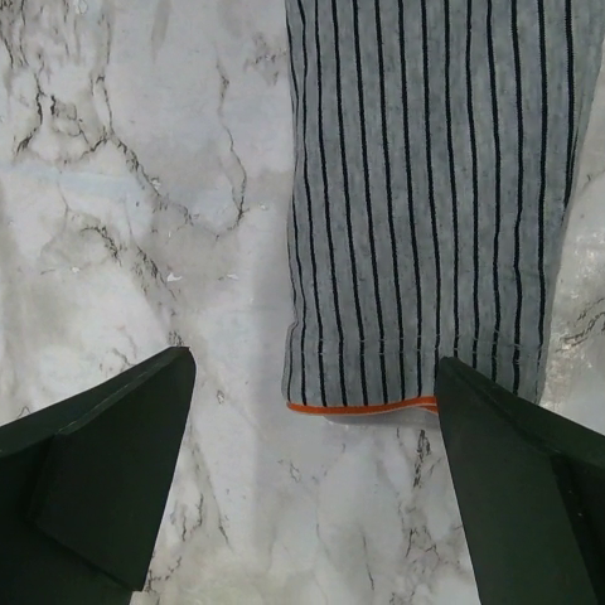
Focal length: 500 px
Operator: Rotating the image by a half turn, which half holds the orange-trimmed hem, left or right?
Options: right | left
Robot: left
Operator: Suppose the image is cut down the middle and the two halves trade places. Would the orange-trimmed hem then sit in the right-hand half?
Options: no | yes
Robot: no
